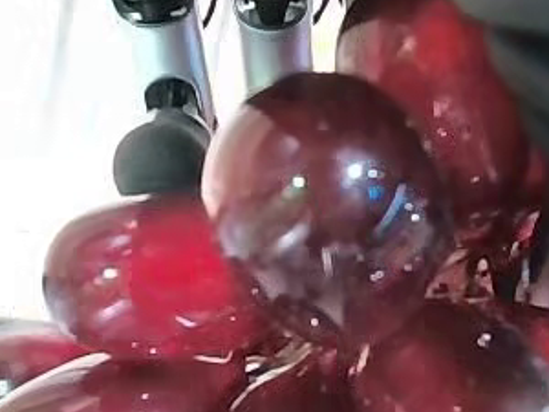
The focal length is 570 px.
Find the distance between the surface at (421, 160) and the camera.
2.5 in
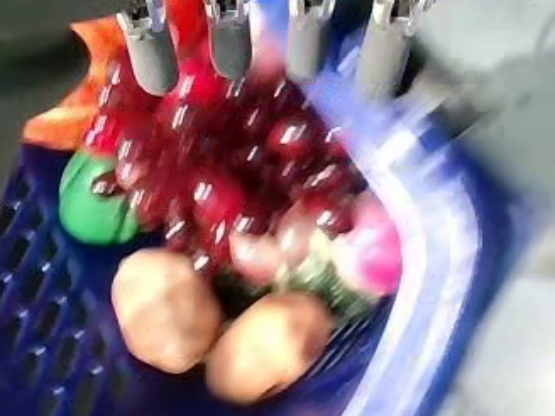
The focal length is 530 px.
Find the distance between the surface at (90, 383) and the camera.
14.5 in
